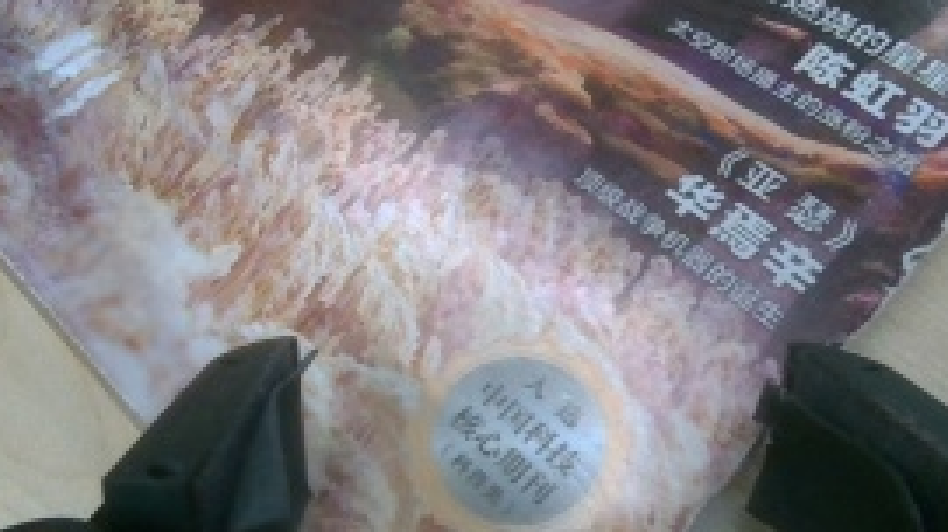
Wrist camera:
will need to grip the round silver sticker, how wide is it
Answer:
Looks like 23 mm.
